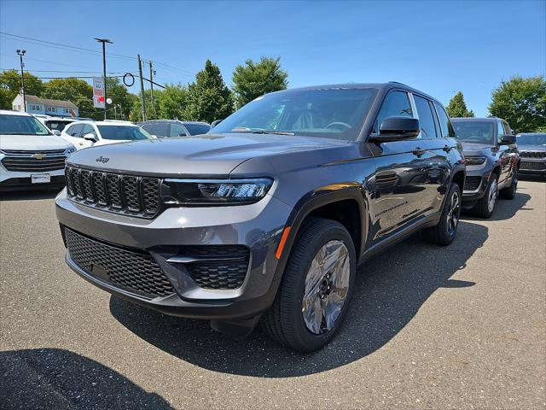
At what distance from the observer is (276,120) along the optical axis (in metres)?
3.32

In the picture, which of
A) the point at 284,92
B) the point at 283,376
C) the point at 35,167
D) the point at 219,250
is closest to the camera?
the point at 219,250

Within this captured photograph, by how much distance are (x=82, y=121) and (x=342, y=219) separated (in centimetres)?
1103

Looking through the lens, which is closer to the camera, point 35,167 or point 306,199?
point 306,199

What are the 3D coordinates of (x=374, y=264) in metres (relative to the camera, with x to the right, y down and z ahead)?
(1.09, 0.63, 4.05)

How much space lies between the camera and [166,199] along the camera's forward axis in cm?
190

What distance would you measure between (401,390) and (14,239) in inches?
180

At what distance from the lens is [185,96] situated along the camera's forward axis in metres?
52.3

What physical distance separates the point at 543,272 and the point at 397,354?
2.65 meters

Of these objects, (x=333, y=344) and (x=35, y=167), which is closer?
(x=333, y=344)

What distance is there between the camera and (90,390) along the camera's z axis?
1981mm

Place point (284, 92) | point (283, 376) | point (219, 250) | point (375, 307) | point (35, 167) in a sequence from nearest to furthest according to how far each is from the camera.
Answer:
point (219, 250) → point (283, 376) → point (375, 307) → point (284, 92) → point (35, 167)

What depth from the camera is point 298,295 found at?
2094mm

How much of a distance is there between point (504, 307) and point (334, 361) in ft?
5.75

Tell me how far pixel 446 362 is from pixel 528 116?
4233 cm

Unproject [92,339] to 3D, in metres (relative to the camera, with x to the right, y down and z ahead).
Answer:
(-1.17, 0.87, 2.46)

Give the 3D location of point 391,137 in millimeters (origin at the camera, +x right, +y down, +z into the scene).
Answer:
(890, -504, 2865)

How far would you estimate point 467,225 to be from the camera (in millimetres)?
6117

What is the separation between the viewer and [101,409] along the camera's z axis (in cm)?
185

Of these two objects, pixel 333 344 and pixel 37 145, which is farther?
pixel 37 145

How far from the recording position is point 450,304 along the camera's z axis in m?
3.16

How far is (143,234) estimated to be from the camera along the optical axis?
1.88 m

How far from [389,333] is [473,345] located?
1.76ft
